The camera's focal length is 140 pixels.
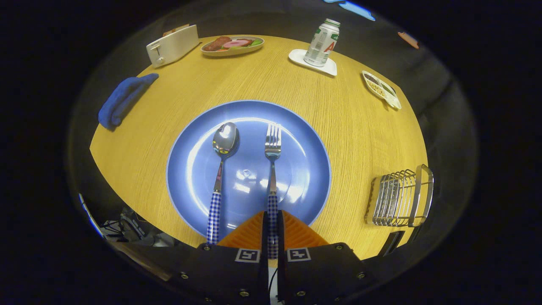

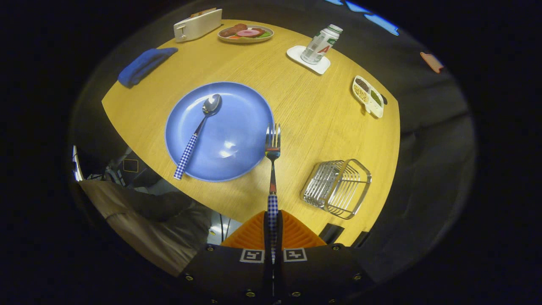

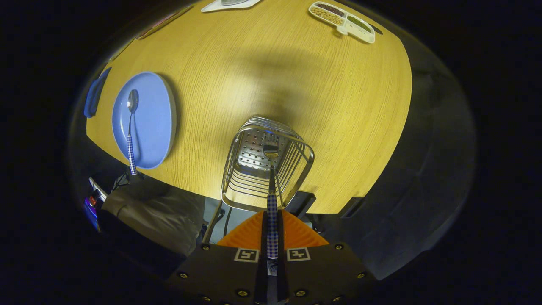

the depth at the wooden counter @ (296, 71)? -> roughly 6.8 in
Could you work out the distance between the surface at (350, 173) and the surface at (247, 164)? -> roughly 8.5 in
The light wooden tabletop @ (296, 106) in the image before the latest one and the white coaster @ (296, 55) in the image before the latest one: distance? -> roughly 9.3 in
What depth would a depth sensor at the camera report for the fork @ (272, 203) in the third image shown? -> roughly 5.5 in
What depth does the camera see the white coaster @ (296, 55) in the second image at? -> roughly 12.4 in
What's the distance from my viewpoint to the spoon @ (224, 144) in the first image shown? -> roughly 6.4 in
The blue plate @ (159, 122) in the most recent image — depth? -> roughly 7.0 in
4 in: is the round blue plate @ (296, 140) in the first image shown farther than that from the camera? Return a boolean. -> true
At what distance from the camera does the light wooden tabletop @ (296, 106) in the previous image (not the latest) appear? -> roughly 11.6 in
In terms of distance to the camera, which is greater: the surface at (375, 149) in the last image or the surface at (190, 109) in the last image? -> the surface at (375, 149) in the last image
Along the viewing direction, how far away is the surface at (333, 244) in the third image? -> roughly 2.7 in
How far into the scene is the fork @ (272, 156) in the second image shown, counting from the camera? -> roughly 7.5 in
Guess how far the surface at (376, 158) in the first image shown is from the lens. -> roughly 8.5 in
